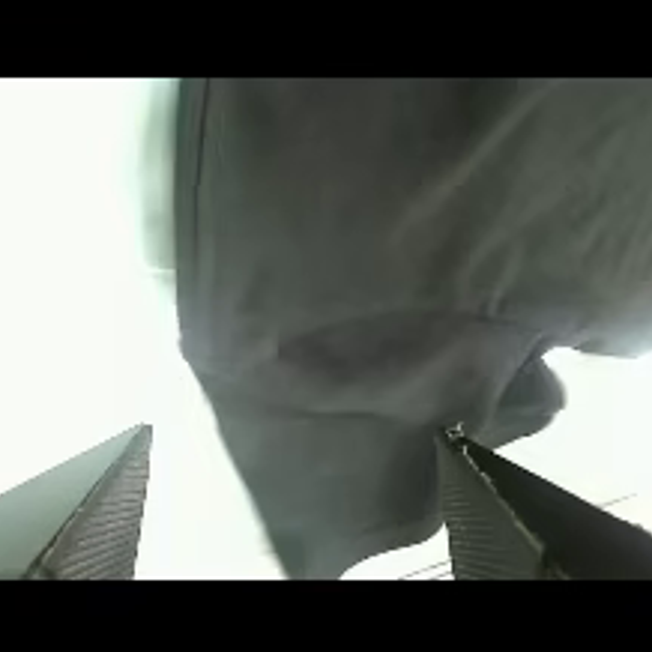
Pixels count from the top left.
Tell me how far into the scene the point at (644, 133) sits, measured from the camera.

Looking through the camera, the point at (644, 133) is about 0.314 m away.

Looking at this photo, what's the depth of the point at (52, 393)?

Along the camera's viewing axis, the point at (52, 393) is 0.201 m out.

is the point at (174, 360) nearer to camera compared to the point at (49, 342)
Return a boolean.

False

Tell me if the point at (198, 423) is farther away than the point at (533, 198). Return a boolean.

False

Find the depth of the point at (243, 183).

The picture puts the point at (243, 183) at a depth of 0.198 m.

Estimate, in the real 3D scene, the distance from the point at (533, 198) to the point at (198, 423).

The point at (533, 198) and the point at (198, 423) sit about 0.158 m from each other.

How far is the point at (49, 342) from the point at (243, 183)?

The real-world distance between the point at (49, 342) and the point at (243, 183) is approximately 0.068 m.

